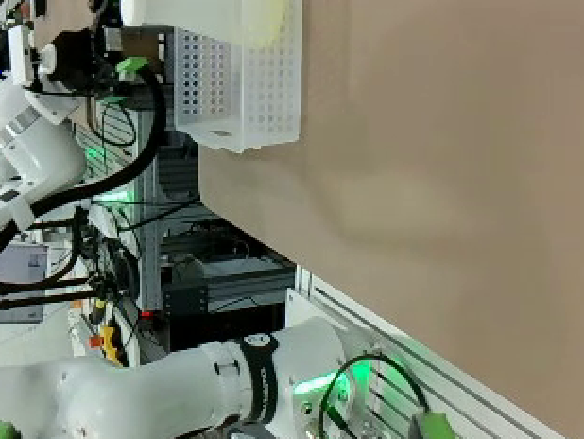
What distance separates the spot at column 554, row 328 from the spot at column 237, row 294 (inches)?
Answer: 74.8 in
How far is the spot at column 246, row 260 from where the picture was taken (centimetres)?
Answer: 241.8 cm
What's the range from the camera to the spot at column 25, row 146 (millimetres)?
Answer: 888 mm
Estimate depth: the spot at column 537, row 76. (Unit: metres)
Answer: 0.447 m
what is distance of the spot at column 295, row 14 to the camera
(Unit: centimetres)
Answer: 70.8 cm
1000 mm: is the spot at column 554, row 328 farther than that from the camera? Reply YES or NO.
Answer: NO
